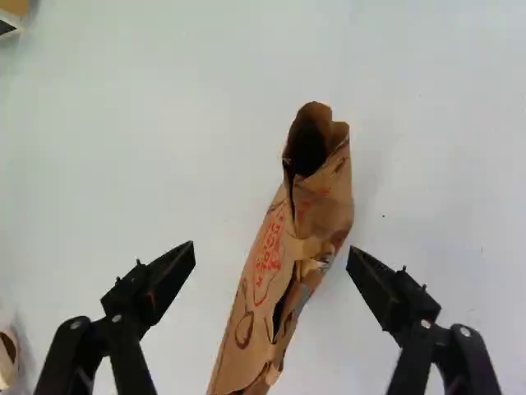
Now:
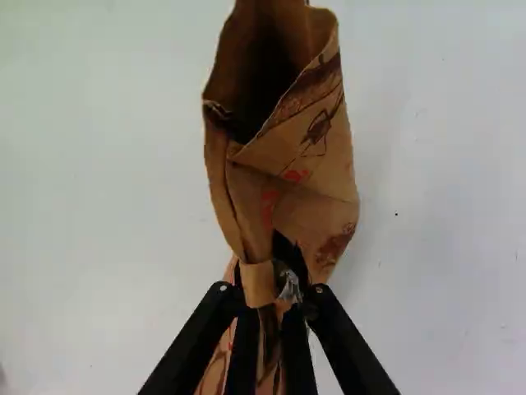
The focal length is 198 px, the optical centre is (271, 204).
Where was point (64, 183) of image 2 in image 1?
[101, 188]
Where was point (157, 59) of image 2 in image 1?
[187, 86]
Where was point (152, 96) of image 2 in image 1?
[182, 117]
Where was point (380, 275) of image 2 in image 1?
hidden
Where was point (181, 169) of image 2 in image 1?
[206, 178]
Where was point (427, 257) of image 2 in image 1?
[410, 251]
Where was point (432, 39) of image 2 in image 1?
[413, 77]
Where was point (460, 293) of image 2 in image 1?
[438, 281]
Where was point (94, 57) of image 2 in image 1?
[130, 81]
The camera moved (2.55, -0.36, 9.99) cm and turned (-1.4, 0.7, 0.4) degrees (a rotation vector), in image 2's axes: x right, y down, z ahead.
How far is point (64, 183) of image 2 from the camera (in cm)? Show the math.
Same point in image 1: (101, 188)
Lens distortion: too large to triangulate
Estimated depth ≈ 64.7 cm
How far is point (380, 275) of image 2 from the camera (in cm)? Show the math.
Same point in image 1: hidden, so can't triangulate
Estimated depth ≈ 41.0 cm
